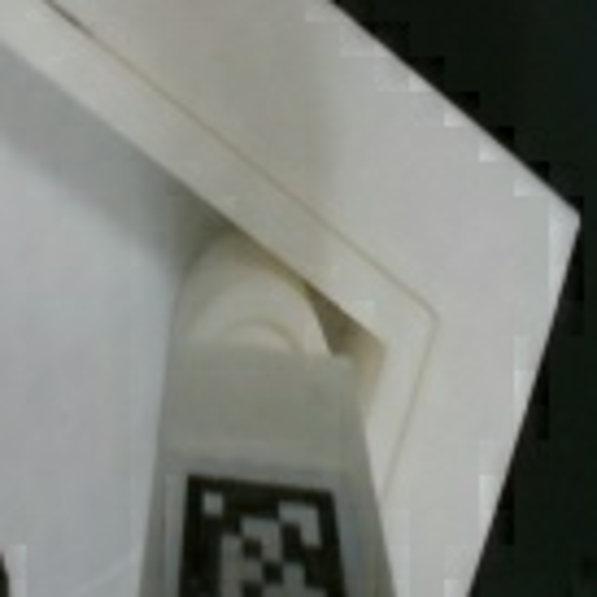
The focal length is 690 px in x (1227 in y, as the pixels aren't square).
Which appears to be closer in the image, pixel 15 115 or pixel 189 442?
pixel 189 442

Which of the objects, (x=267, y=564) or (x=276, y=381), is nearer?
(x=267, y=564)

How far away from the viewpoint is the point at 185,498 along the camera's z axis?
9.1cm

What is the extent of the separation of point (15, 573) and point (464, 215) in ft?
0.350

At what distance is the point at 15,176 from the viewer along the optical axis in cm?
14.1

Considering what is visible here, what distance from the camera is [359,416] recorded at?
0.351 feet

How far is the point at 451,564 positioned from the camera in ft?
0.457

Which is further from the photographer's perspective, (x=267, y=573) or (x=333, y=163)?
(x=333, y=163)

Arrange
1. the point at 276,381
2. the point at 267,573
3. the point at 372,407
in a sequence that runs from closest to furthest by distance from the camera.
the point at 267,573 < the point at 276,381 < the point at 372,407

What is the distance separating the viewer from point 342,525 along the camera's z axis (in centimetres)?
9.1

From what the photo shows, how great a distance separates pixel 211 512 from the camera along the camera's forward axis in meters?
0.090

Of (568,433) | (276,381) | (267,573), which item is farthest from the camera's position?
(568,433)

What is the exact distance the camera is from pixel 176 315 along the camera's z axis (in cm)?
14.4

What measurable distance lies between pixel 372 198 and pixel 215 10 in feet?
0.112

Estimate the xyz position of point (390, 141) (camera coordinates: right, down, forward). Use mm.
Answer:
(16, -16, 125)

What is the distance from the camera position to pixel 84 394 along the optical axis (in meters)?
0.150

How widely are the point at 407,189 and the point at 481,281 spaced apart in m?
0.018

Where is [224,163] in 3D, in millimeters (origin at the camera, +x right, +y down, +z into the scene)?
(-13, -14, 121)

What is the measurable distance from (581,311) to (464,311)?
47 millimetres

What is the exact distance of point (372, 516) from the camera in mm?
93

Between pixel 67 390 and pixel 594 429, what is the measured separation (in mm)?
123

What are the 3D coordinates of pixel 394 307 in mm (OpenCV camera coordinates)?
(18, 1, 130)
